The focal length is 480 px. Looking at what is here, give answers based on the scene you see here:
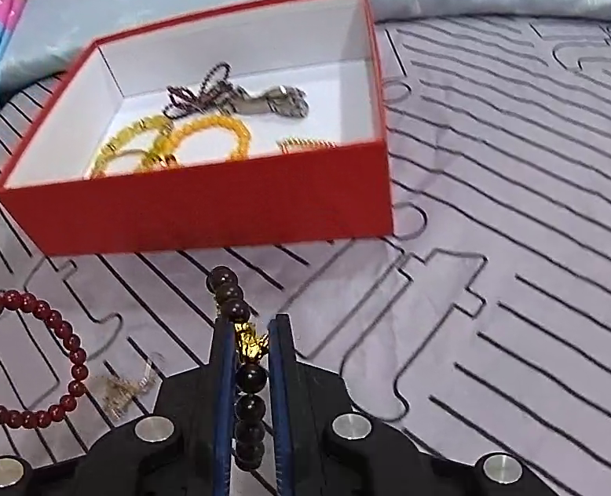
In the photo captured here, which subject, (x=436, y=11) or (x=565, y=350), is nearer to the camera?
(x=565, y=350)

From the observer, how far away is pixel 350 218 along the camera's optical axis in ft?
0.810

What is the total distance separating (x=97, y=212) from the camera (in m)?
0.253

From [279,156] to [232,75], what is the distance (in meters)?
0.201

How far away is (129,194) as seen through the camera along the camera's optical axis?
0.239 metres

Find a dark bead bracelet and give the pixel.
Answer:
(246, 378)

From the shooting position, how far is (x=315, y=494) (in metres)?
0.067

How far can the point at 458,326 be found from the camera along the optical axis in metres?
0.219

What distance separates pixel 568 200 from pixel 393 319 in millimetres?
123

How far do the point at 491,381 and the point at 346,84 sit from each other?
0.240 m

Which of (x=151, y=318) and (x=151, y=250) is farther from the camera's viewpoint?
(x=151, y=250)

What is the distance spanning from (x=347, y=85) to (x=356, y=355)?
212 mm

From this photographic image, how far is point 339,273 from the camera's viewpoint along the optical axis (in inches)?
9.81

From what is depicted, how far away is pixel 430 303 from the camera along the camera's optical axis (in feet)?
0.752

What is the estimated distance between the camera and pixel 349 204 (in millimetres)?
238

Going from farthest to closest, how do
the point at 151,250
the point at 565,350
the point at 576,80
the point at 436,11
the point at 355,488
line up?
the point at 436,11
the point at 576,80
the point at 151,250
the point at 565,350
the point at 355,488

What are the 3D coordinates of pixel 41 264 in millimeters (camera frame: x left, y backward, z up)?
(177, -294, -13)

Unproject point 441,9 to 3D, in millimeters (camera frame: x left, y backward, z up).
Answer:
(-123, -374, 202)
